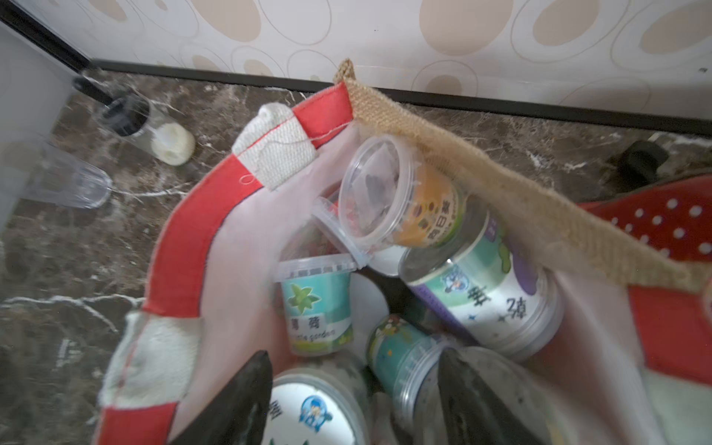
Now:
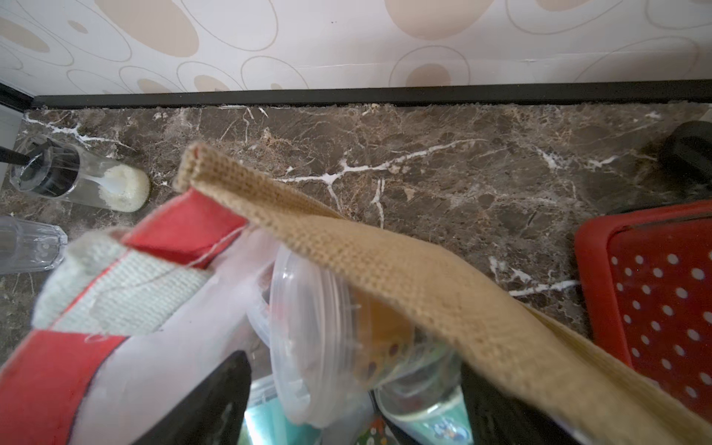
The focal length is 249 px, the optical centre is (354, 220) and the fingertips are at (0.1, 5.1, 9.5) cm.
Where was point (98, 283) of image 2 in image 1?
[270, 133]
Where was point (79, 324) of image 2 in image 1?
[249, 161]
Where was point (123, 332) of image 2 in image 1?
[262, 180]
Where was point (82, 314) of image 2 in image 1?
[254, 154]
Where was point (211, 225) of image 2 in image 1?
[334, 116]
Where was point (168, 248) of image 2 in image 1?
[308, 124]
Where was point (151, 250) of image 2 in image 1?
[301, 121]
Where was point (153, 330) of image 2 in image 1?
[270, 189]
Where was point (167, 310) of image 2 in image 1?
[285, 175]
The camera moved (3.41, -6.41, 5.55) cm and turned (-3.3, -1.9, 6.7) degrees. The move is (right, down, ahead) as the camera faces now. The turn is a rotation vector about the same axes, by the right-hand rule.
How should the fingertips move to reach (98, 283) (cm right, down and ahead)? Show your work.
Match in image 1: (270, 133)
Lens distortion: small
Without the rotation = (270, 133) rotated by (3.3, 1.9, -6.7) degrees = (267, 128)
Parallax in x = 267 - 98 = 169 px
Pixels from centre = 267 - 354 = -87 px
Depth = (focal length × move right - pixels from centre × move ahead) / parallax = (249 × 3.41 - (-87) × 5.55) / 169 = (849.09 - (-482.85)) / 169 = 1331.94 / 169 = 7.9 cm
Right of the camera ≈ -8.1 cm
Down from the camera ≈ 1.8 cm
From the fingertips = (right, down, depth) - fingertips = (-8.1, 1.8, 7.9) - (0.1, 5.1, 9.5) = (-8.2, -3.3, -1.6) cm
Would the fingertips close on that exact spot? no
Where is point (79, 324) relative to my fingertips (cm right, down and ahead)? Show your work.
Match in image 1: (249, 161)
Lens distortion: small
Without the rotation = (249, 161) rotated by (3.3, 1.9, -6.7) degrees = (250, 159)
Parallax in x = 250 - 79 = 171 px
Pixels from centre = 250 - 354 = -104 px
Depth = (focal length × move right - pixels from centre × move ahead) / parallax = (249 × 3.41 - (-104) × 5.55) / 171 = (849.09 - (-577.2)) / 171 = 1426.29 / 171 = 8.3 cm
Right of the camera ≈ -9.2 cm
Down from the camera ≈ 3.3 cm
From the fingertips = (right, down, depth) - fingertips = (-9.2, 3.3, 8.3) - (0.1, 5.1, 9.5) = (-9.3, -1.8, -1.2) cm
Would the fingertips close on that exact spot? no
